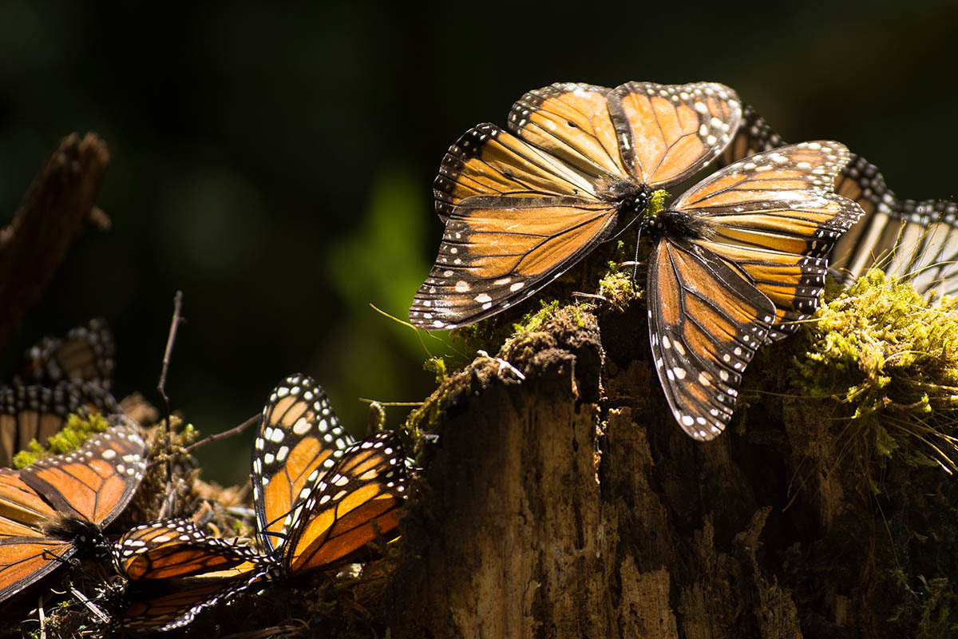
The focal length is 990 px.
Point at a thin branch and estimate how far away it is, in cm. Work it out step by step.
Location: (166, 369)
Edges: (168, 480), (177, 291)
Apparent size = √((177 - 168)² + (480 - 291)²) = 189 px
True size ≈ 4.5 cm
Distance = focal length · true size / apparent size = 990 · 4.5 / 189 = 23.6 cm
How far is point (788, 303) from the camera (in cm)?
18.0
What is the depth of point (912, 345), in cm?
18.4
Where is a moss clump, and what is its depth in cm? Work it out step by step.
Location: (62, 440)
Edges: (13, 465), (105, 418)
Apparent size = √((105 - 13)² + (465 - 418)²) = 103 px
True size ≈ 2.6 cm
Distance = focal length · true size / apparent size = 990 · 2.6 / 103 = 25.0 cm
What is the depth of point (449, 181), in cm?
19.8
